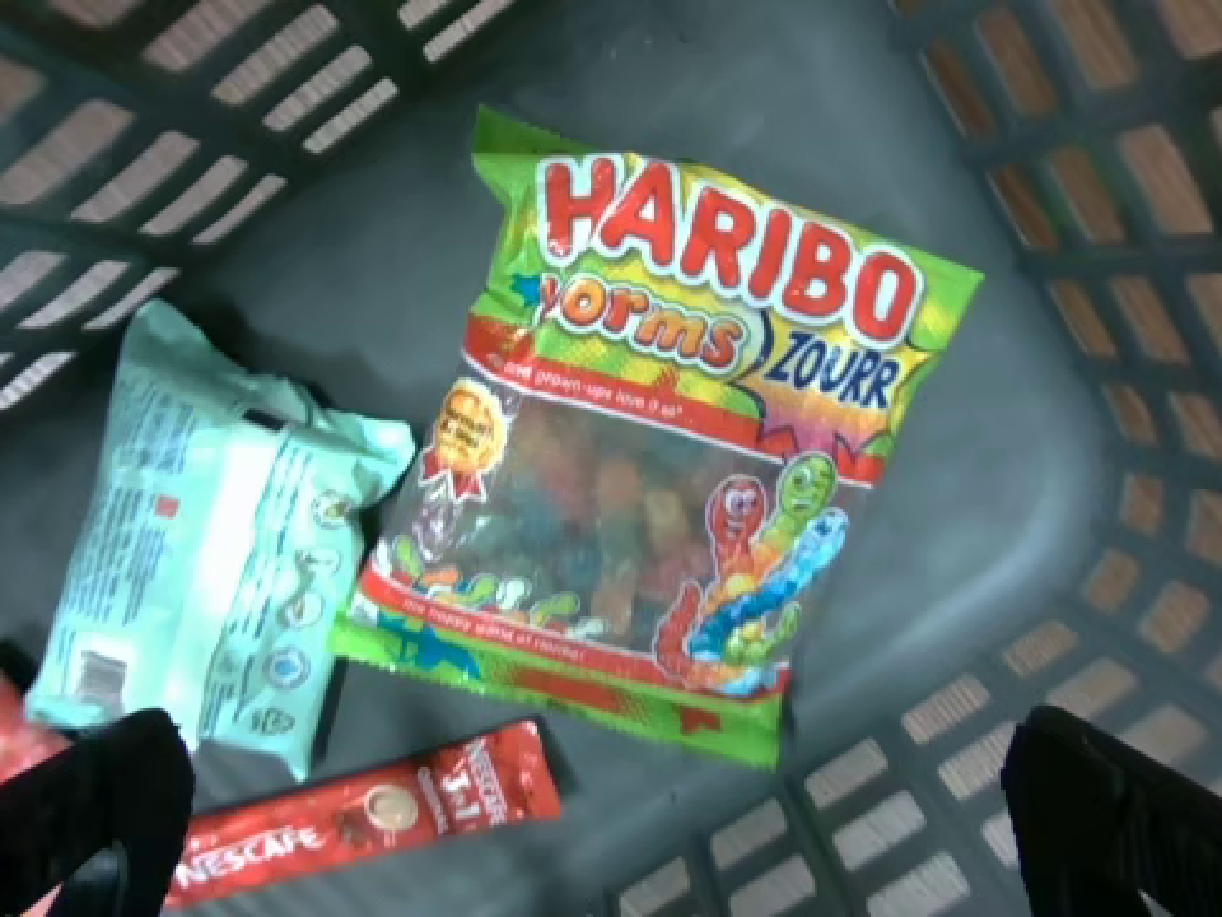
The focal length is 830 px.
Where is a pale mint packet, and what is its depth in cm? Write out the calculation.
Pixel: (240, 472)
Endpoints: (89, 508), (352, 580)
Span in the image = √((352 - 89)² + (580 - 508)²) = 273 px
Actual span ≈ 7.0 cm
Distance = focal length · actual span / span in the image = 830 · 7.0 / 273 = 21.3 cm
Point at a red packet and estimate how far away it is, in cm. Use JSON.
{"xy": [467, 788], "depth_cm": 26.6}
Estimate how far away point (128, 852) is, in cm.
8.3
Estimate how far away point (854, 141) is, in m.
0.227
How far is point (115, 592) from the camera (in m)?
0.221
